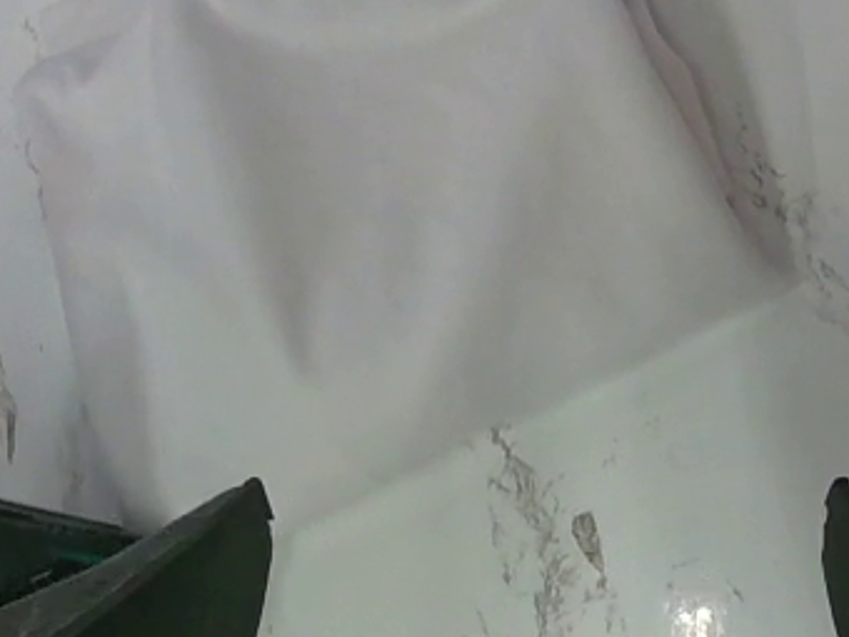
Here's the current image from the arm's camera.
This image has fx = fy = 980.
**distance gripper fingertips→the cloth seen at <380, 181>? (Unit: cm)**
About 13.8 cm

